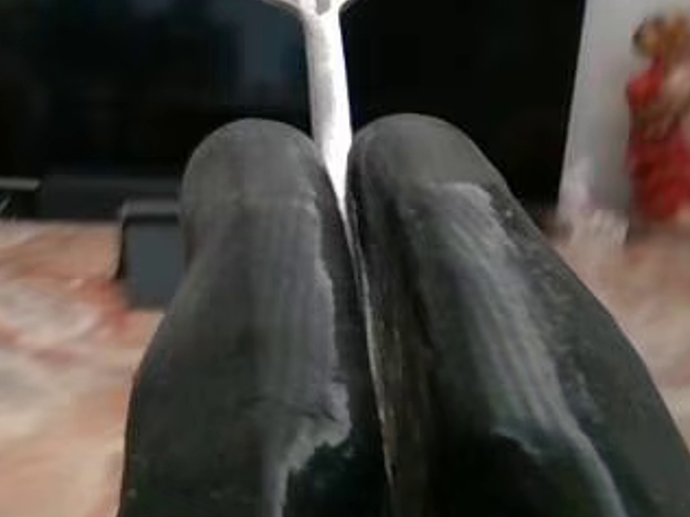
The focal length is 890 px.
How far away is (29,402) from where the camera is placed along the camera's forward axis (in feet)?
1.61

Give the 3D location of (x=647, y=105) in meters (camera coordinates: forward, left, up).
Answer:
(1.541, -0.496, 0.258)

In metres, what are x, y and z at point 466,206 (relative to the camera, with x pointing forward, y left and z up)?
(0.076, -0.010, 0.005)

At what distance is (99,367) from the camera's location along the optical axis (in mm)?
546

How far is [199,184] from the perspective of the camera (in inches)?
3.44

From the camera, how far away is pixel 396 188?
0.263 feet

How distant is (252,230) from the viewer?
7.3 centimetres

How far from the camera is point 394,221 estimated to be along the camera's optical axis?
3.06 inches

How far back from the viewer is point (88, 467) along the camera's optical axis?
1.431 feet

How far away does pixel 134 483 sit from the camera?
0.202 ft

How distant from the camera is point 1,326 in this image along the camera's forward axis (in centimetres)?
59.2

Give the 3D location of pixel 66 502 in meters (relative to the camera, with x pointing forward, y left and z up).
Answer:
(0.406, 0.129, -0.113)
